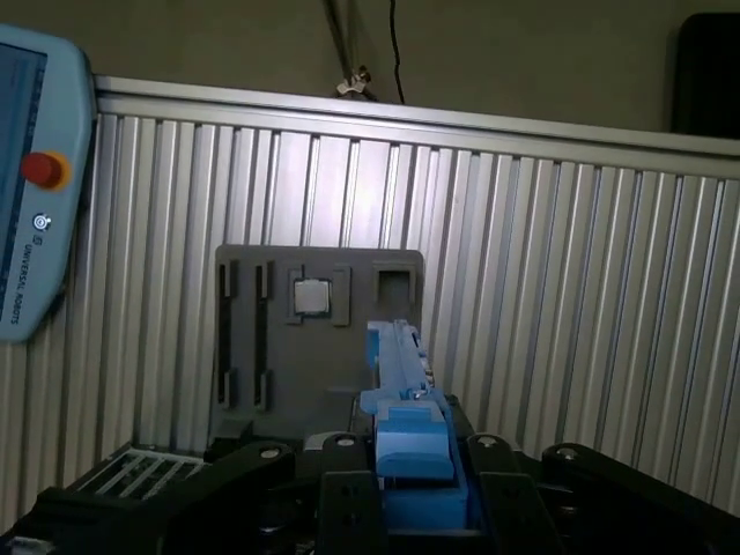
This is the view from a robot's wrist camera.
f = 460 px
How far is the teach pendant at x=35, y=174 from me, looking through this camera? Depth: 41 cm.
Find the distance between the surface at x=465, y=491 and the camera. Approximately 11 cm.
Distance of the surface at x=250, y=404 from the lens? Approximately 46 cm.
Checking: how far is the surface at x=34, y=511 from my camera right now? Close to 34 cm.
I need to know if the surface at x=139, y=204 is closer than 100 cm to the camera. yes
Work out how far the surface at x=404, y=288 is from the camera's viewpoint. It's roughly 45 cm from the lens.
